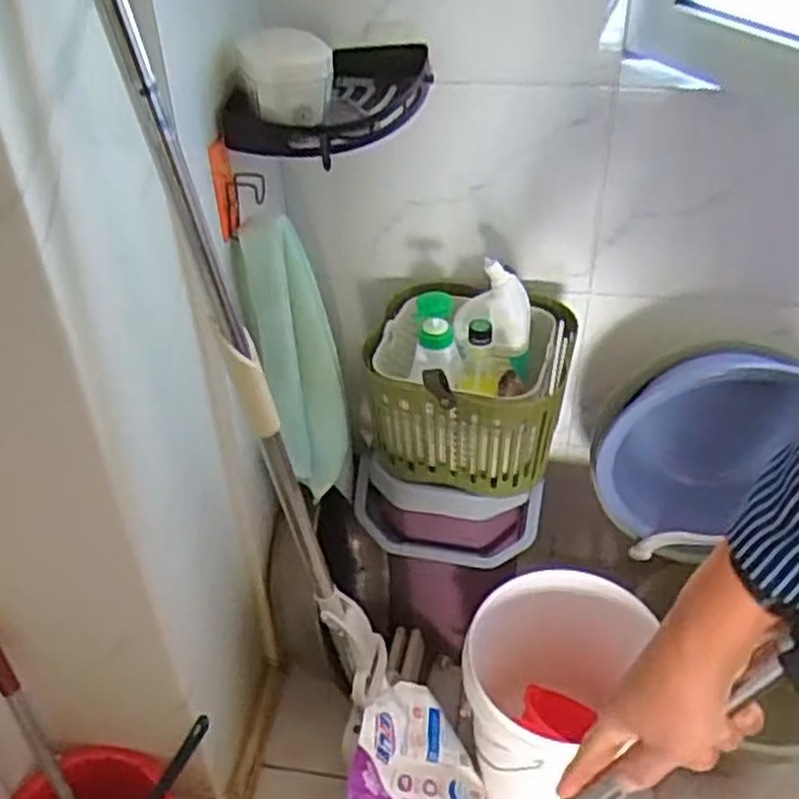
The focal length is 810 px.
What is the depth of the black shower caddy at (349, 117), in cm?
98.4
